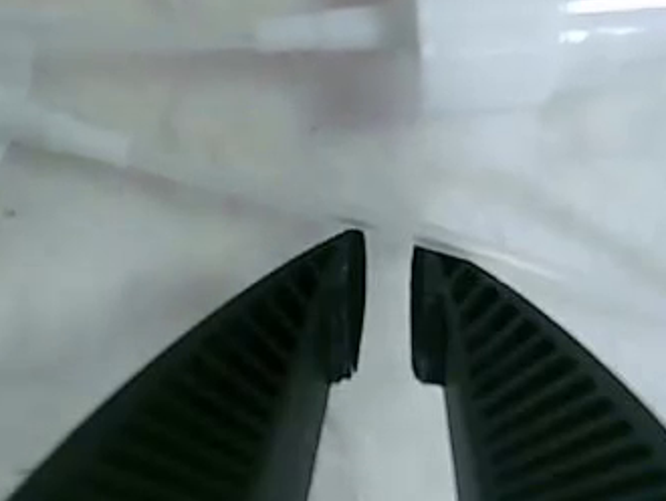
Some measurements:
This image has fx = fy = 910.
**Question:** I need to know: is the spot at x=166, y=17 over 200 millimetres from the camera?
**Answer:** No

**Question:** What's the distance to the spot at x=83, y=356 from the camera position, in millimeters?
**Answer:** 159 millimetres

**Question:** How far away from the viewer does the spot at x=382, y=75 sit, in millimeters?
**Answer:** 146 millimetres

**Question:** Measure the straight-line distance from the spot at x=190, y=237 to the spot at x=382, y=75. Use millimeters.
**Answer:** 41 millimetres

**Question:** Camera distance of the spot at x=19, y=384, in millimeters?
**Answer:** 160 millimetres

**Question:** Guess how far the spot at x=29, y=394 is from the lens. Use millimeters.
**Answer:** 161 millimetres

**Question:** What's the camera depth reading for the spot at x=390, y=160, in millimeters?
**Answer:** 151 millimetres

